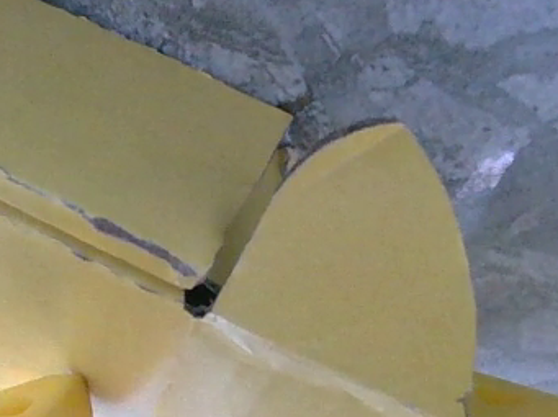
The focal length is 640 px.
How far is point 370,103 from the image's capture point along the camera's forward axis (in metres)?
0.079

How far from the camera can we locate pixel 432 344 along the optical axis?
7.6 centimetres

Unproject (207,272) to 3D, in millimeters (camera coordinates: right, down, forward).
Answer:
(-8, 7, 71)

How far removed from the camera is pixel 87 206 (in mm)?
70

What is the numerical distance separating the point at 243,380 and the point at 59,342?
0.027 meters

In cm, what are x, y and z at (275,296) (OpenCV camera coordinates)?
(0.0, 1.0, 7.3)

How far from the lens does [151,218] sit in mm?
72

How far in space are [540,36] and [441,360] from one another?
0.124 feet

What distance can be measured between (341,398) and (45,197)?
4.1 centimetres

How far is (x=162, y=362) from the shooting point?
0.081 meters

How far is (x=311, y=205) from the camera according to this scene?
0.076 meters

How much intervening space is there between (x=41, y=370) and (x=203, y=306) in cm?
3.5

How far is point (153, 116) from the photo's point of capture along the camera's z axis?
7.9cm

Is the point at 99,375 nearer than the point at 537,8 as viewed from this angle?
No

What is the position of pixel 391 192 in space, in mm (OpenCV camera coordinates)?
(13, -2, 78)

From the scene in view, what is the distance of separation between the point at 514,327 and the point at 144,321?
5.5 cm

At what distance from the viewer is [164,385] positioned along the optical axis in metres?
0.085

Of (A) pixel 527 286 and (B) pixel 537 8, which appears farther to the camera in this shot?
(A) pixel 527 286

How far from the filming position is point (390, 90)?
77 mm

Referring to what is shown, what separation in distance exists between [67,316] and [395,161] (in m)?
0.046
